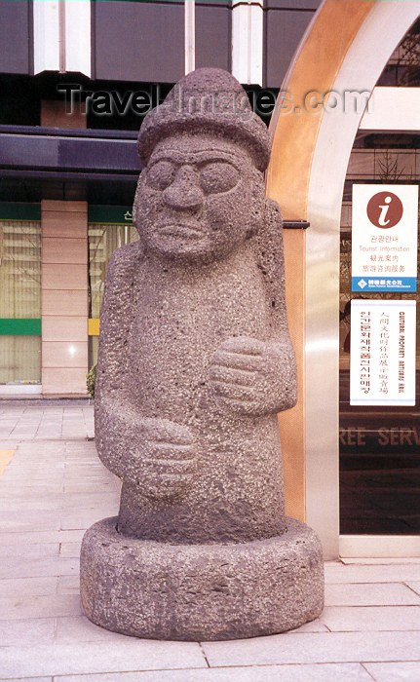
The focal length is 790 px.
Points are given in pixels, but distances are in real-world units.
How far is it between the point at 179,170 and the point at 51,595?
2402mm

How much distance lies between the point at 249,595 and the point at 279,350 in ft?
3.81

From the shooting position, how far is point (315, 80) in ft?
16.3

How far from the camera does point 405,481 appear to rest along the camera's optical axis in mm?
5105

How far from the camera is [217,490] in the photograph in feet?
12.2

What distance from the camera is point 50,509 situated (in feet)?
22.5

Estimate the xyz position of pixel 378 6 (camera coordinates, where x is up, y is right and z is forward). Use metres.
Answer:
(2.11, 1.06, 4.95)

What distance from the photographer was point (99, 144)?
14797 mm

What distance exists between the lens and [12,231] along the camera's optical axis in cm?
1759

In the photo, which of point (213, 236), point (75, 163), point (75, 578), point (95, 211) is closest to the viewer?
point (213, 236)

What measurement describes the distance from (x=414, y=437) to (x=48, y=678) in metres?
2.91

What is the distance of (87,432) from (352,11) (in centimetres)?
865

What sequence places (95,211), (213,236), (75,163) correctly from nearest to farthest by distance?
(213,236), (75,163), (95,211)

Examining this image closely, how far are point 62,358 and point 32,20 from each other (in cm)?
700

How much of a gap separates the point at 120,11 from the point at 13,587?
1299 cm

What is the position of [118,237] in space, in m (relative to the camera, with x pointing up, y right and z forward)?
(2.37, -2.10, 17.97)

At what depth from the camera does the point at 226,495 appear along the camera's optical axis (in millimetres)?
3730

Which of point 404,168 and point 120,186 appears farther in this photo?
point 120,186

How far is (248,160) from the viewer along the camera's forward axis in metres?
3.94

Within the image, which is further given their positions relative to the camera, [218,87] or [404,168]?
[404,168]

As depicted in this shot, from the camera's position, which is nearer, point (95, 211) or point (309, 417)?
point (309, 417)

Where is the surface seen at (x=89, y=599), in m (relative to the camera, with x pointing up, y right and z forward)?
(-1.24, -0.58, 3.78)

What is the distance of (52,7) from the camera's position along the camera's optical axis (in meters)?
14.9
